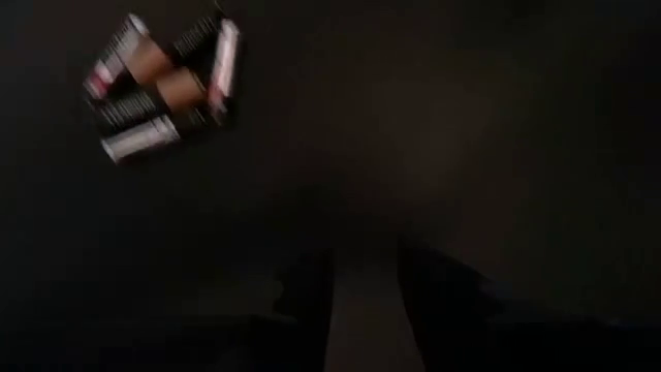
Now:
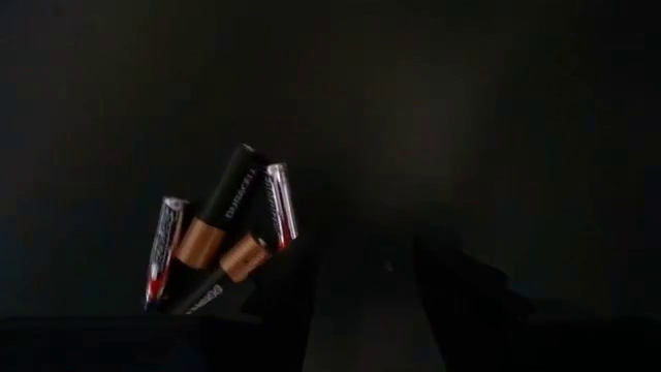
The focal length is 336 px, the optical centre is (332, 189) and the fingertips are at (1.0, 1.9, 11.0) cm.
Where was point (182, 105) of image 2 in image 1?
out of view
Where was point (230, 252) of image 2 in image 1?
[169, 79]
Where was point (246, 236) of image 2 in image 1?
[184, 69]
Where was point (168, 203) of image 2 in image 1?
[132, 18]
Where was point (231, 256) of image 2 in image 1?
[170, 84]
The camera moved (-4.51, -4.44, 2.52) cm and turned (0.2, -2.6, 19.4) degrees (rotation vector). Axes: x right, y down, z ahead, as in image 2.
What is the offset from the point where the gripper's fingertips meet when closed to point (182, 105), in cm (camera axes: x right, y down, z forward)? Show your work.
Same point in image 1: out of view, so can't triangulate
Estimated depth ≈ 14.2 cm
Right of the camera = (x − centre x) × depth / focal length = (182 − 332) × 14.2 / 336 = -6.3 cm
Down from the camera = (y − centre y) × depth / focal length = (105 − 189) × 14.2 / 336 = -3.5 cm
From the fingertips = (right, down, depth) − fingertips = (-6.3, -3.5, 14.2) − (1.0, 1.9, 11.0) = (-7.3, -5.4, 3.2) cm
Would the fingertips close on that exact spot? no
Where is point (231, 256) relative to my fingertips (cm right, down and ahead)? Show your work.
Same point in image 1: (170, 84)
Lens distortion: small
Corrected for the turn = (170, 84) rotated by (-0.2, 2.6, -19.4) degrees = (164, 143)
Disparity in y = 143 − 256 = -113 px
Pixels from centre = 143 − 189 = -46 px
Depth = (focal length × move down − pixels from centre × move ahead) / disparity = (336 × (-4.44) − (-46) × 2.52) / (-113) = (-1491.84 − (-115.92)) / (-113) = -1375.92 / (-113) = 12.2 cm
Right of the camera = (x − centre x) × depth / focal length = (231 − 332) × 12.2 / 336 = -3.7 cm
Down from the camera = (y − centre y) × depth / focal length = (256 − 189) × 12.2 / 336 = 2.4 cm
From the fingertips = (right, down, depth) − fingertips = (-3.7, 2.4, 12.2) − (1.0, 1.9, 11.0) = (-4.7, 0.5, 1.2) cm
Would the fingertips close on that exact spot? maybe
